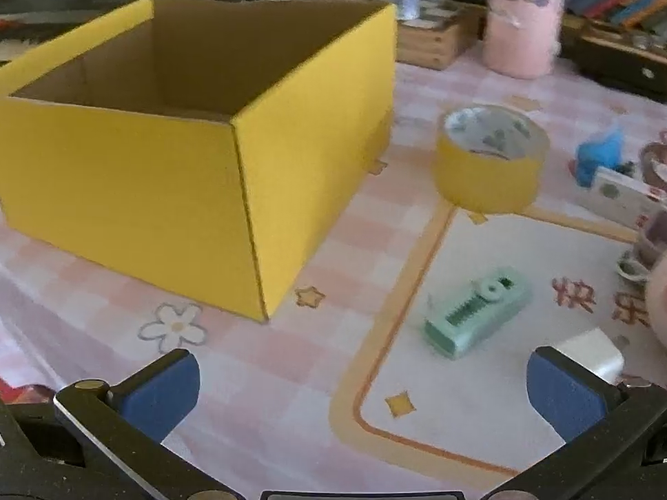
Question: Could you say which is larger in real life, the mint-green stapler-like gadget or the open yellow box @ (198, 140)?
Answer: open yellow box

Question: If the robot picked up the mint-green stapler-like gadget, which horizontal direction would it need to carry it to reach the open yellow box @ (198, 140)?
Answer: left

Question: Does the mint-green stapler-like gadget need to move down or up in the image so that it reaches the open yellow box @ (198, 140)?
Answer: up

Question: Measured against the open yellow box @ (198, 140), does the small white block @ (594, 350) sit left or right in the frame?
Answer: right

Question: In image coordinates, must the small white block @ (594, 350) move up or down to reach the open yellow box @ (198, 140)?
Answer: up

